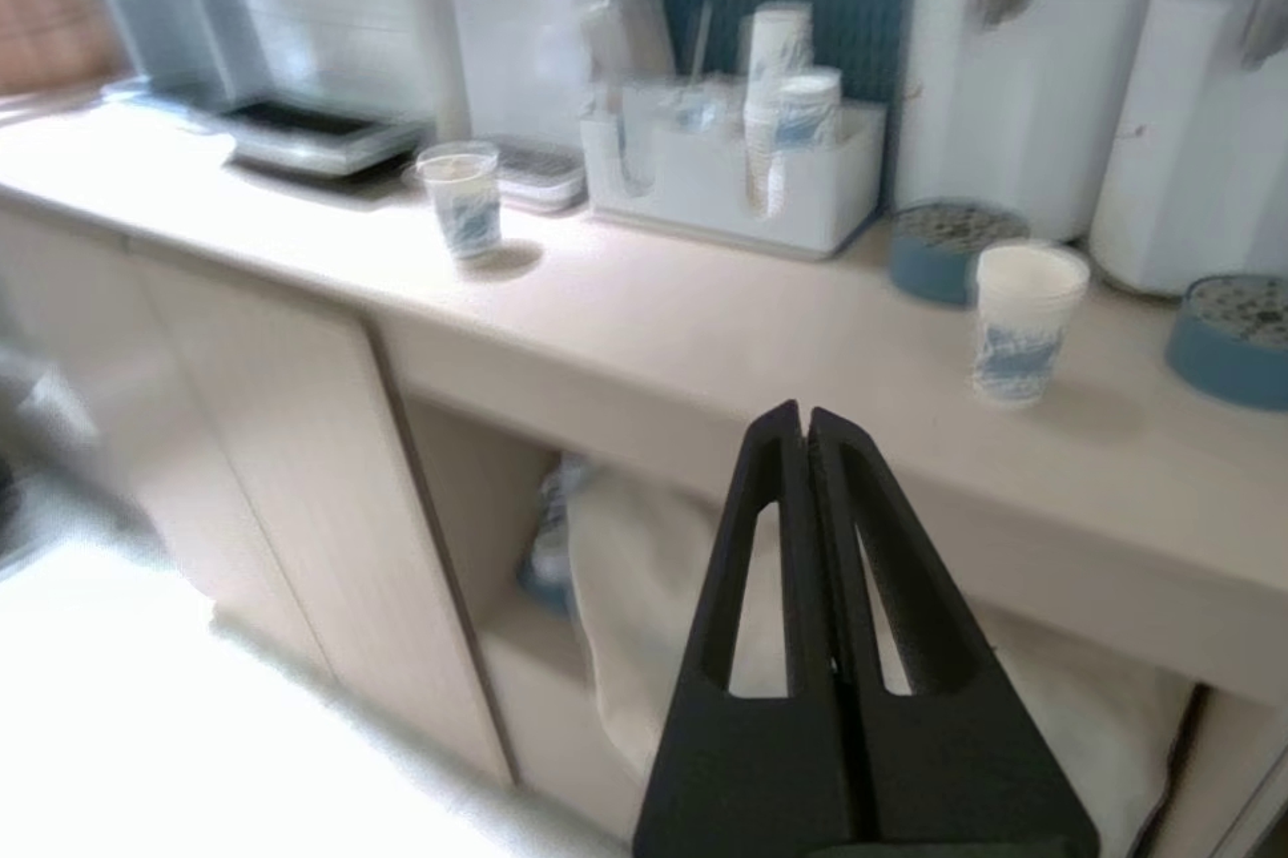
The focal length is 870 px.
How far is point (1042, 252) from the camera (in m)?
0.598
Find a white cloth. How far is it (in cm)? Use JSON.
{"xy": [1105, 703], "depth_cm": 79.1}
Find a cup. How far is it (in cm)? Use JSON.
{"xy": [1033, 273], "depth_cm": 58.9}
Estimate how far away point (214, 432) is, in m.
1.145
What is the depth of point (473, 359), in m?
0.764
